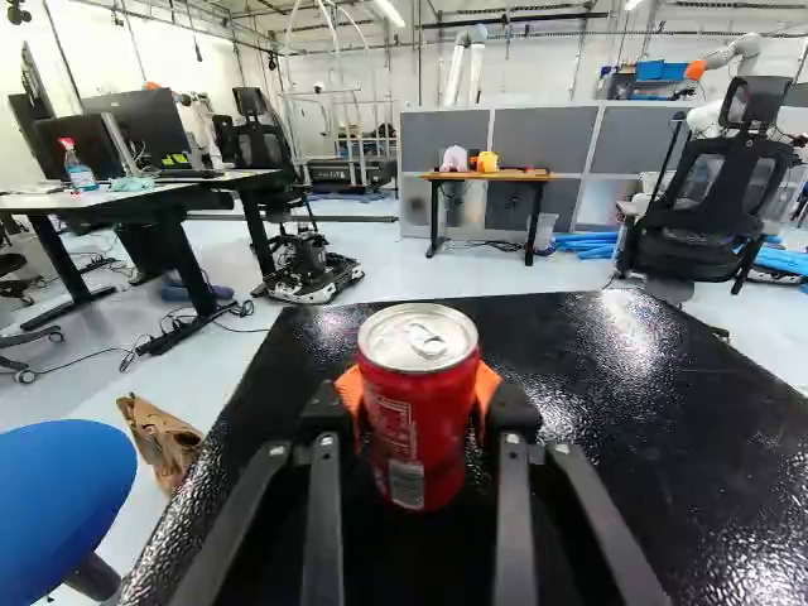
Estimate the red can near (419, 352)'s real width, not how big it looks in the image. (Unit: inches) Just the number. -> 1.9
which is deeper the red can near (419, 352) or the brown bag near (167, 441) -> brown bag
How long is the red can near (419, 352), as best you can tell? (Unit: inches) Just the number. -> 4.3
